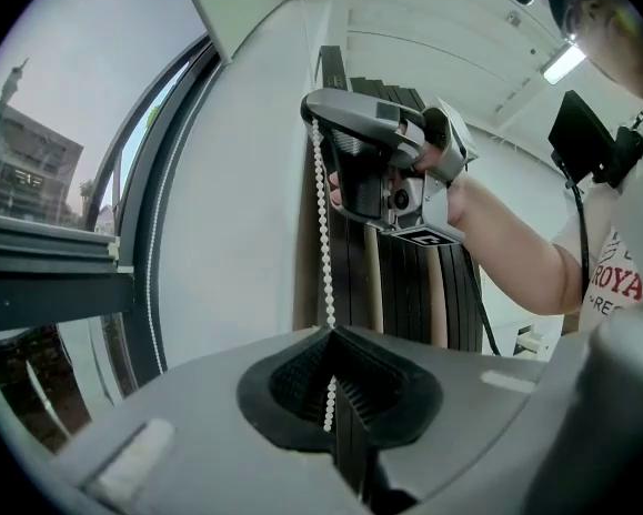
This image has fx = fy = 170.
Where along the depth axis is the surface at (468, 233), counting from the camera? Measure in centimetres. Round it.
Around 15 centimetres.
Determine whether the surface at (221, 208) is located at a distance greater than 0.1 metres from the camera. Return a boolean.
True
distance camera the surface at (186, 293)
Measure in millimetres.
Around 265 millimetres.
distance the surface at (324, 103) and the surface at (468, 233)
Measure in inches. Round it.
Around 8 inches.
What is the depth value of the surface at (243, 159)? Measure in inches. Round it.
Around 11 inches.
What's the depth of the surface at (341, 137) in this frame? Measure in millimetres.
Around 129 millimetres.
